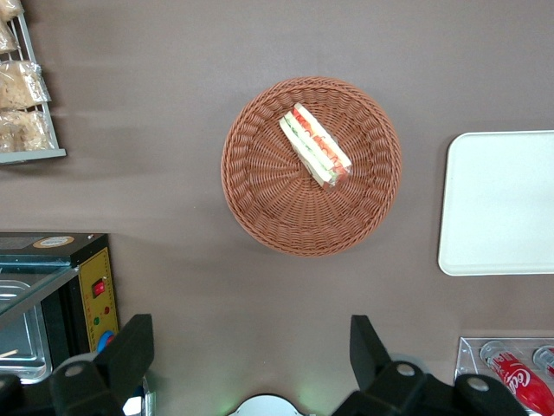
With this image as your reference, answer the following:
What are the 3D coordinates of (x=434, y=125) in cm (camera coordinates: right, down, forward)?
(27.0, -15.2, 58.1)

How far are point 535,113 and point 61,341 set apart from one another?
88.3 centimetres

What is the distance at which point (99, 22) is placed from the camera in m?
0.554

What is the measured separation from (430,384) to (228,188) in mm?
489

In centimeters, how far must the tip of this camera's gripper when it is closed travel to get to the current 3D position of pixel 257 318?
53.8

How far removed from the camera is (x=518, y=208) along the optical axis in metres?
0.610

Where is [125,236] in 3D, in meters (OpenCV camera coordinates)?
(-0.294, 0.045, 0.640)

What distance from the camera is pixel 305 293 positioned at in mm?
661

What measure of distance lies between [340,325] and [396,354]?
0.441 ft

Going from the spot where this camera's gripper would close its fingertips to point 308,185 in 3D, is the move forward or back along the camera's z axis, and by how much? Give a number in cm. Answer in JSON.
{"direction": "forward", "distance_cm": 43.3}

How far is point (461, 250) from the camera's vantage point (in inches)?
24.85

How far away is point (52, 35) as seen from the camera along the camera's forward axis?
560mm

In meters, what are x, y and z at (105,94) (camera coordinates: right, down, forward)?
(-0.303, -0.206, 0.580)

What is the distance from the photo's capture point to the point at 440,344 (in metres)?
0.681

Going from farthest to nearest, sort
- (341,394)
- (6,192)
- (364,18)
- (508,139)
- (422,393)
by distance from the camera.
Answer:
(341,394) > (6,192) > (508,139) > (364,18) > (422,393)

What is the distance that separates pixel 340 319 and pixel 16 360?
590 mm

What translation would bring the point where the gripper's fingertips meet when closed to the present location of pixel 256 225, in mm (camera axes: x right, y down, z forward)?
(-28, -29, 426)

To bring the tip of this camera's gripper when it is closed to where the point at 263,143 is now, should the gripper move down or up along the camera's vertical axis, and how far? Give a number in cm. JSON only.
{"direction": "up", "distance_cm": 17.2}

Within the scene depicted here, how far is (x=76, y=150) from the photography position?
1.982 ft

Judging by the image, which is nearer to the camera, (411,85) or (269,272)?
(411,85)

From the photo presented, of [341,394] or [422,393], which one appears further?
[341,394]

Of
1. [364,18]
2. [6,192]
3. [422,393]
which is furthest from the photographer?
[6,192]

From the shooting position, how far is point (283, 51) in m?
0.557

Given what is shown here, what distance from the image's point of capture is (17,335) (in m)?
0.572

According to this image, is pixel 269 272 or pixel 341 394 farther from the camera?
pixel 341 394

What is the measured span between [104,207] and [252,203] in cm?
28.2

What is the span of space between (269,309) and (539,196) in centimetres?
54.4
